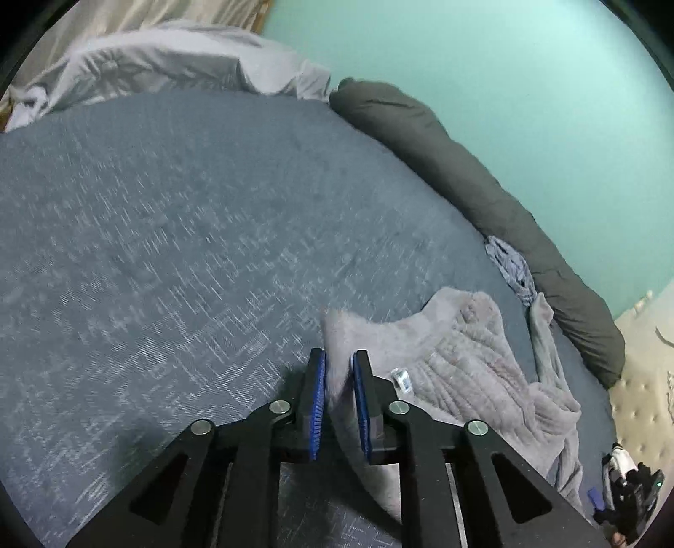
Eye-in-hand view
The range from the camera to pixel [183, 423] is 0.11 metres.
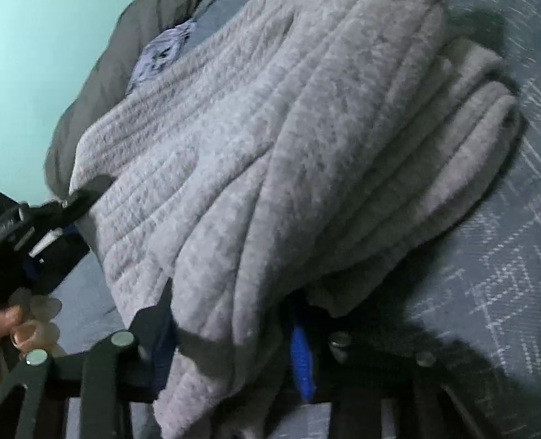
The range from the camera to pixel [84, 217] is 0.20 metres.
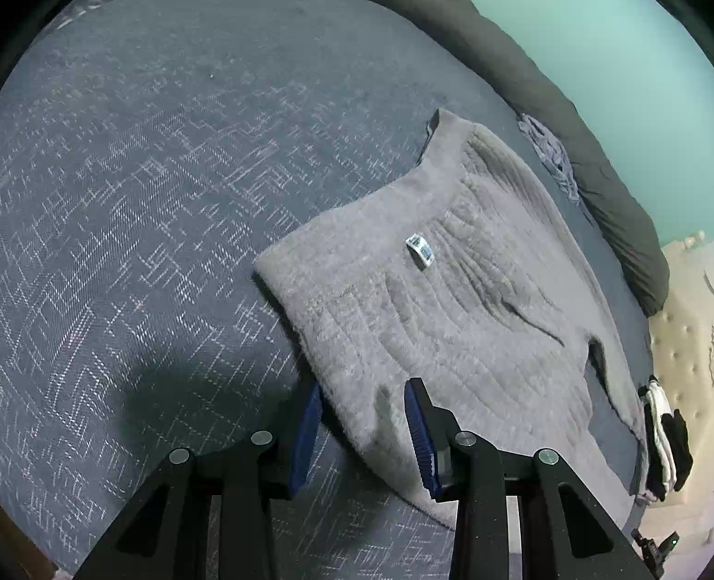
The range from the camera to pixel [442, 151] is 0.24 metres.
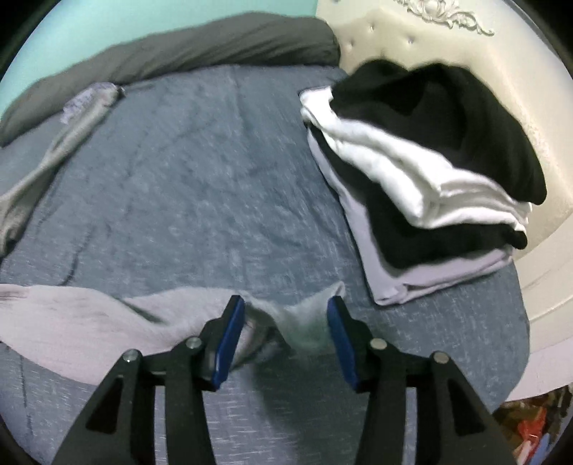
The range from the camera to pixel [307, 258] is 0.26 metres.
